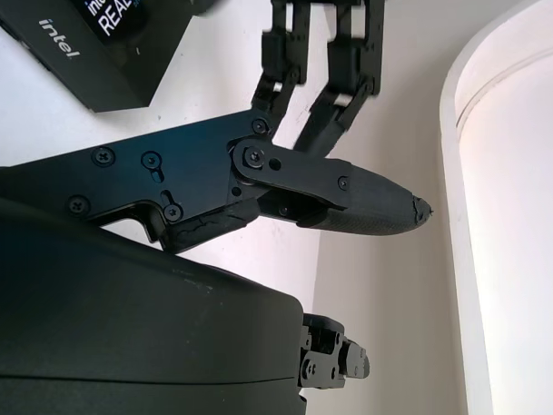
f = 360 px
Q: Guess how far the spot at (293, 289) is from the lens.
A: Estimated at 57.4 cm.
Q: Can you tell how far the spot at (383, 354) is from the camera?
A: That's 69.2 cm.
Q: Is the distance from the camera to the spot at (540, 59) smaller than the distance from the camera to the spot at (184, 89)?
A: no
Q: At what distance from the camera does the spot at (323, 271) appear?
A: Approximately 74.4 cm.
